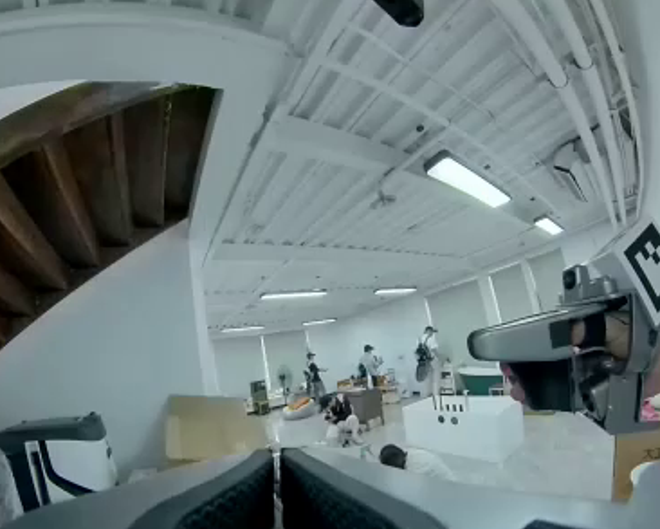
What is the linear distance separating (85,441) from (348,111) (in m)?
2.331

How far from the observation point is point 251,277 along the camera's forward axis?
389.6 cm

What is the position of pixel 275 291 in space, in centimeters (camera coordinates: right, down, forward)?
(-90.4, 43.8, 443.9)

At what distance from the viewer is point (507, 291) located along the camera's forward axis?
205.36 inches

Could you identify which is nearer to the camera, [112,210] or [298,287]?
[112,210]

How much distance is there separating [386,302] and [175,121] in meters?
5.950

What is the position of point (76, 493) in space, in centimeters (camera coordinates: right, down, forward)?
(-113.7, 103.5, 61.3)

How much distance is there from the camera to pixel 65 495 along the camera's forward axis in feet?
1.869

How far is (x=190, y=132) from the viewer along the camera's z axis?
1.314 metres

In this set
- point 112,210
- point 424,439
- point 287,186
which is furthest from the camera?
point 424,439

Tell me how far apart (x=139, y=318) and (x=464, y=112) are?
258.0 centimetres

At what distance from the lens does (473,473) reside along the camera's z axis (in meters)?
2.211

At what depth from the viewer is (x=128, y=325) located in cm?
148.6

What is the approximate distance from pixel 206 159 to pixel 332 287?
13.056ft

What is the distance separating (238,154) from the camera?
4.588 ft

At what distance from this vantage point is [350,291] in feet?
17.779

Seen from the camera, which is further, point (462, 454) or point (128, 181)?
point (462, 454)

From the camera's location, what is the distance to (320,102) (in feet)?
4.905

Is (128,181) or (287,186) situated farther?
(287,186)

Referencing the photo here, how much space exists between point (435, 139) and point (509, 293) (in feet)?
15.541

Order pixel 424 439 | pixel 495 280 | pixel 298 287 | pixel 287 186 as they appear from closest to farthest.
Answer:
pixel 287 186, pixel 424 439, pixel 298 287, pixel 495 280

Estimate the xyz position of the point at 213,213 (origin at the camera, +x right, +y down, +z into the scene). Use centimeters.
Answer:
(-81.8, -38.9, 185.2)

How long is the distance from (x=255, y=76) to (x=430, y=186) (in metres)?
1.610
